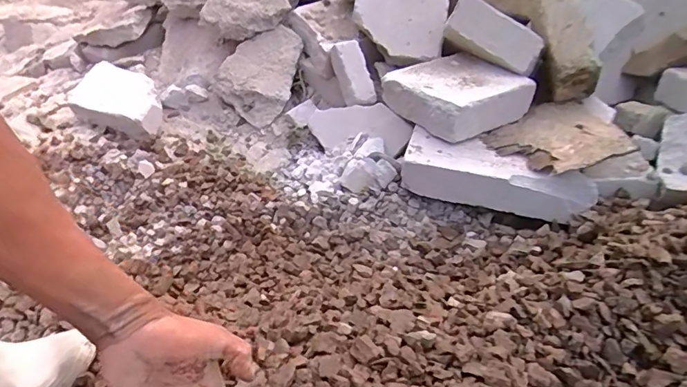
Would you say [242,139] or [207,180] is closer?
[207,180]

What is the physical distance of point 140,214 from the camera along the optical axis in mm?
896

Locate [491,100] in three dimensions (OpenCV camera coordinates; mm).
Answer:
(268, -169, 849)

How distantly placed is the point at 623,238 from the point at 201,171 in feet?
2.499

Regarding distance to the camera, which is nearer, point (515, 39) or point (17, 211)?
point (17, 211)

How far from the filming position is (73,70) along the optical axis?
122.7 cm

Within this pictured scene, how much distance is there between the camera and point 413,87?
2.947ft

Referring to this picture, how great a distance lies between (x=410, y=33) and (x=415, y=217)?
429 millimetres

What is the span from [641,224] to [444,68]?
458 millimetres

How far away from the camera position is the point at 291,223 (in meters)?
0.856

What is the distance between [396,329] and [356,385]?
0.317 feet

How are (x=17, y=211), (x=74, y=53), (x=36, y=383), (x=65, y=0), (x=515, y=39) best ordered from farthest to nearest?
(x=65, y=0) → (x=74, y=53) → (x=515, y=39) → (x=36, y=383) → (x=17, y=211)

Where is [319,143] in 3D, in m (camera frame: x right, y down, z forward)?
(-0.050, -0.106, 0.990)

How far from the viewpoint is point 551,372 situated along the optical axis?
0.488 meters

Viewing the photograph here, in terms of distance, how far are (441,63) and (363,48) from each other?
17.7 cm

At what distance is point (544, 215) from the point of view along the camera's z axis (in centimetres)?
81.8

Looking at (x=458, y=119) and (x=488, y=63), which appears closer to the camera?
(x=458, y=119)

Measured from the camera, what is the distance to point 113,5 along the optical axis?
169.5cm

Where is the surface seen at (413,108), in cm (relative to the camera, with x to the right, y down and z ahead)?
(13.5, -16.4, 90.0)

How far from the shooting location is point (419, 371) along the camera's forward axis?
46.5 cm

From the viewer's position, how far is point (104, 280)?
0.365m

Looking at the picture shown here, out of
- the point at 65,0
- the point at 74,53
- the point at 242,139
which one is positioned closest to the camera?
the point at 242,139

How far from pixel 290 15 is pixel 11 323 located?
32.40 inches
